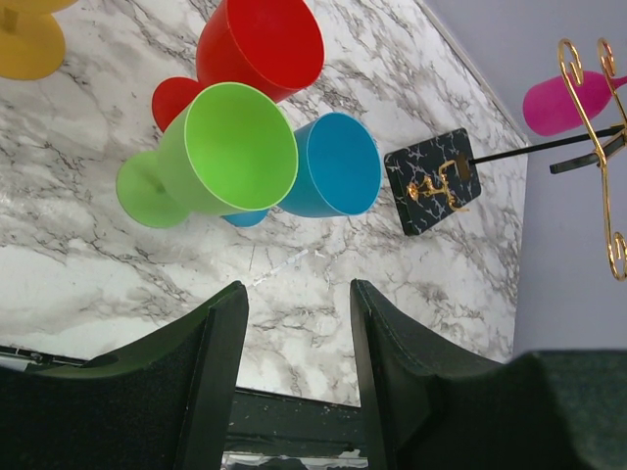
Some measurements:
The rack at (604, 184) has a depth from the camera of 39.3 cm.
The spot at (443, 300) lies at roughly 68.7 cm from the camera.
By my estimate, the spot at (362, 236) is 55.8 cm from the camera.
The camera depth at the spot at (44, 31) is 31.4 cm.
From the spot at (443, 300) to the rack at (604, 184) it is 34.5 cm.
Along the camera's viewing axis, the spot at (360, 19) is 59.2 cm out.
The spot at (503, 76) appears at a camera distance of 87.0 cm.
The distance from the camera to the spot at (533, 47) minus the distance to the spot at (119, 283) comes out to 44.1 cm.
